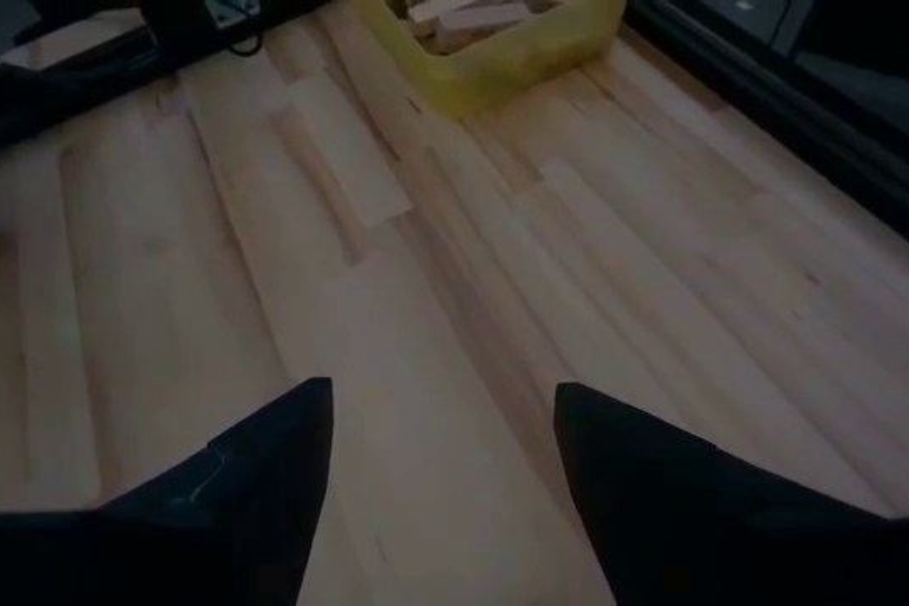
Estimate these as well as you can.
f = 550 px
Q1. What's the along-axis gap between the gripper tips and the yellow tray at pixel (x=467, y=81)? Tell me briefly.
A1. Close to 14.4 inches.

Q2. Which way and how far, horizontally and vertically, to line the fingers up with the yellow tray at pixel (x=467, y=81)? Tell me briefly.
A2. Needs 1.6 inches right and 2.7 inches up to point at the yellow tray at pixel (x=467, y=81).

